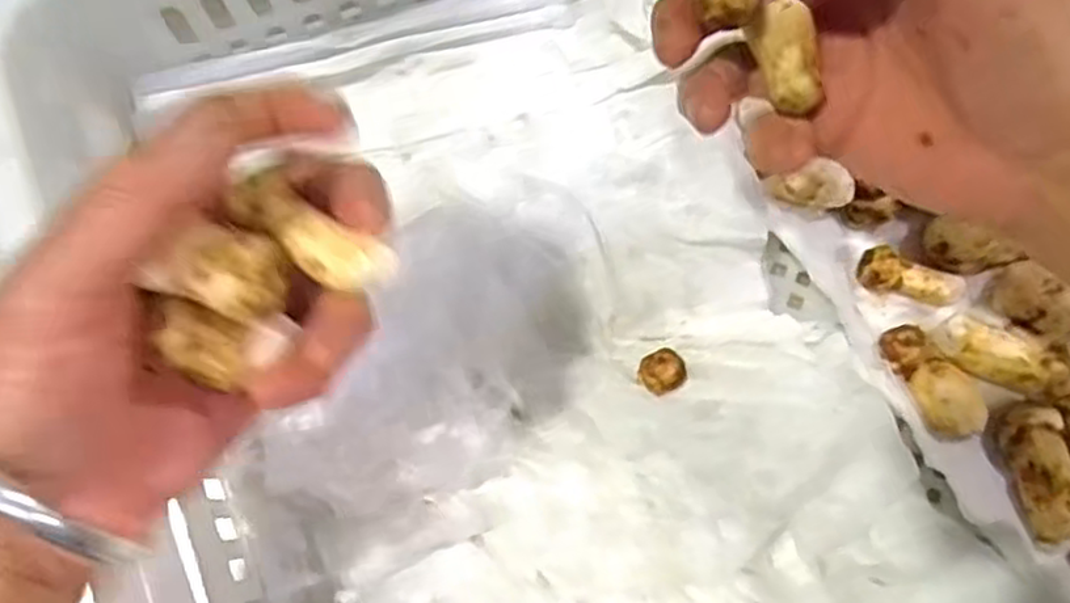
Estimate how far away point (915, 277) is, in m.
0.347
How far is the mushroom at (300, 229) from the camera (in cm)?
22.3
